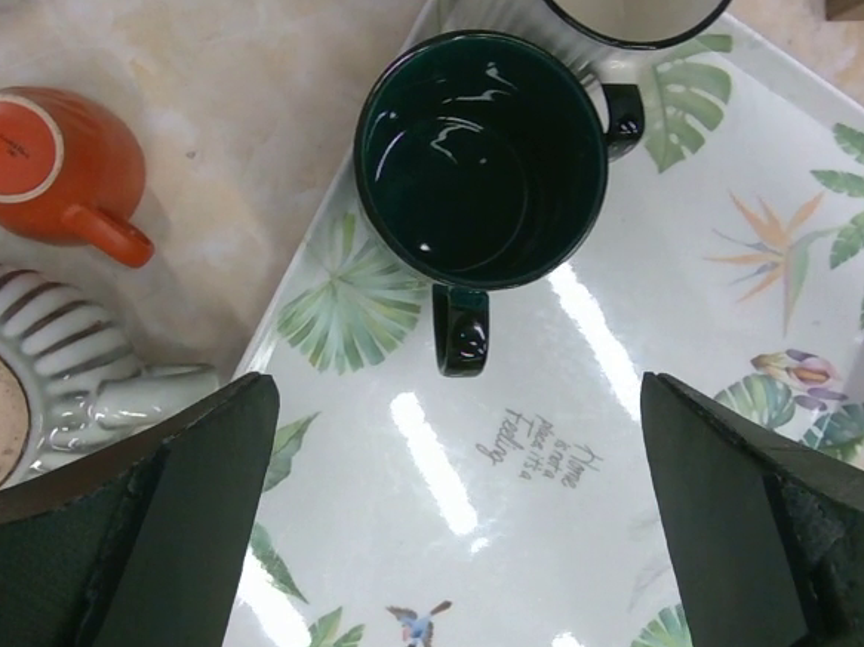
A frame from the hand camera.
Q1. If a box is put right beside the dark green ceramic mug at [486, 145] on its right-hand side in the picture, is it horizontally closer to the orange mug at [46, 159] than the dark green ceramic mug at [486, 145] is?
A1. No.

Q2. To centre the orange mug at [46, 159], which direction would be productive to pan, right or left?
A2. Left.

